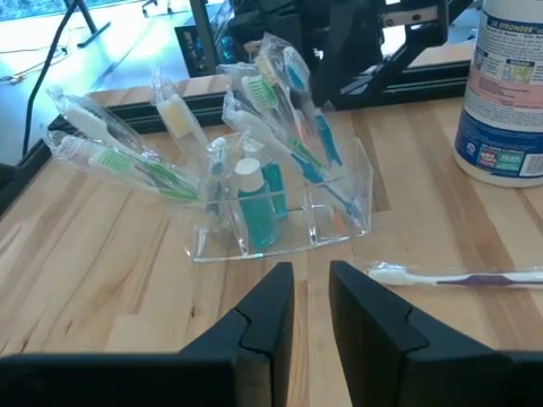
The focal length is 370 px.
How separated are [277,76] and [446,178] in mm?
248

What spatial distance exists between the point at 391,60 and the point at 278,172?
0.282 meters

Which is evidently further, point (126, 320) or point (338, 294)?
point (126, 320)

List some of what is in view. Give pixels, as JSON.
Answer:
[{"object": "clear plastic holder", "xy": [278, 209]}]

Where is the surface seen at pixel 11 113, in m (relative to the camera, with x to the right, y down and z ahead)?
(-2.032, -0.704, 2.899)

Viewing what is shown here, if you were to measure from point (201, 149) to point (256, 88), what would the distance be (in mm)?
58

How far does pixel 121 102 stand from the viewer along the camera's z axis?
0.682m

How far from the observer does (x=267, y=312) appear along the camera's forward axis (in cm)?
7.1

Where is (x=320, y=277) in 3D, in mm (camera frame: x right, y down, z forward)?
(45, 67, 331)

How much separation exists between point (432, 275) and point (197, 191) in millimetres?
217

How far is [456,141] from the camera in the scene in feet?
1.312

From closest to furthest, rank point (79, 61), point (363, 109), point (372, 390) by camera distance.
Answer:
1. point (372, 390)
2. point (363, 109)
3. point (79, 61)

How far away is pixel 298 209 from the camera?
1.297ft

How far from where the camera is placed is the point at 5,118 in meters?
2.862

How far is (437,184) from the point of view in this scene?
391mm

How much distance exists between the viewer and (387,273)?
1.030 feet

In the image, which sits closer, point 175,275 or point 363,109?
point 175,275

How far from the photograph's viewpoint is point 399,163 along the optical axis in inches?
16.89
